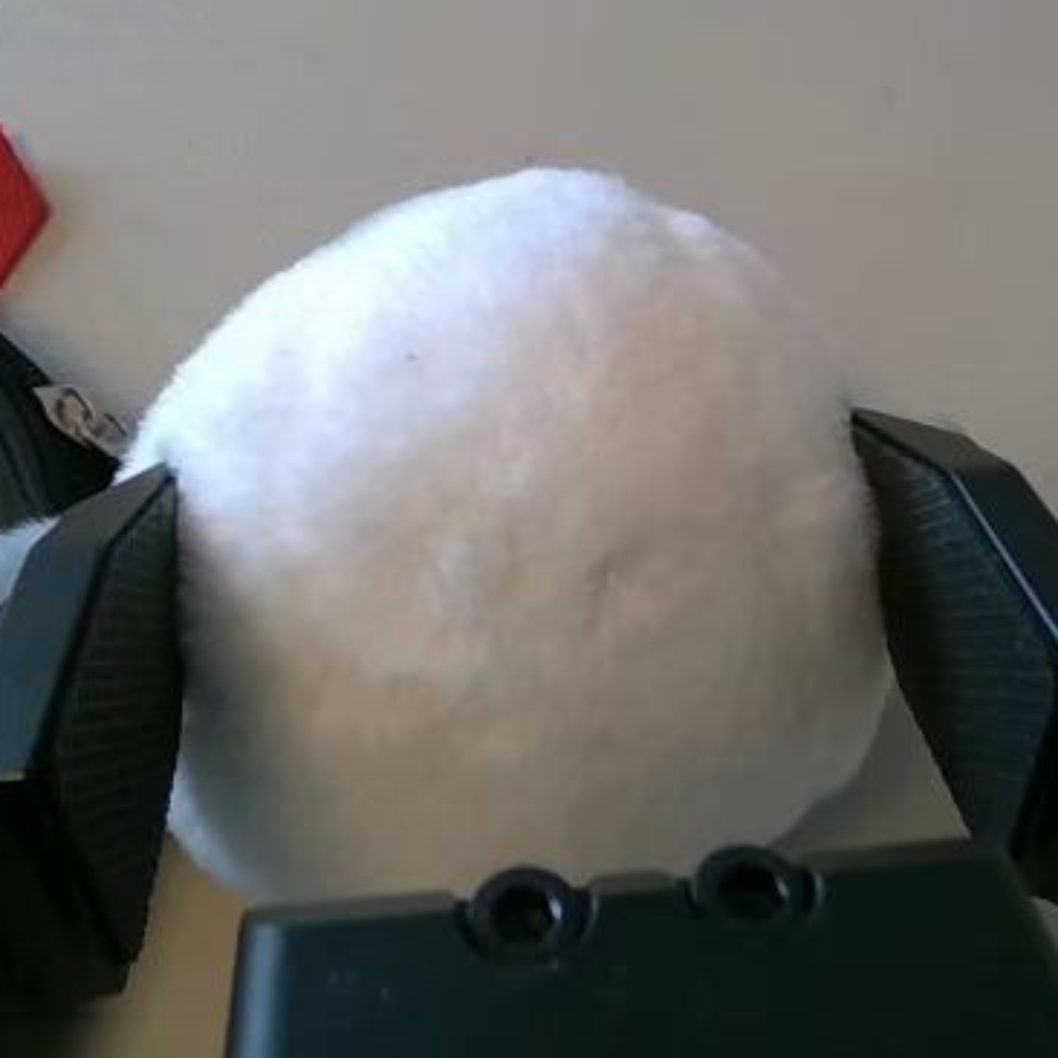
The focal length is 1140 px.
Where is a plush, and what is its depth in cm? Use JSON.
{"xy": [518, 559], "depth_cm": 11.4}
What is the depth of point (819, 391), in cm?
13.2
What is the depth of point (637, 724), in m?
0.12
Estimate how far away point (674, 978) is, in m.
0.06
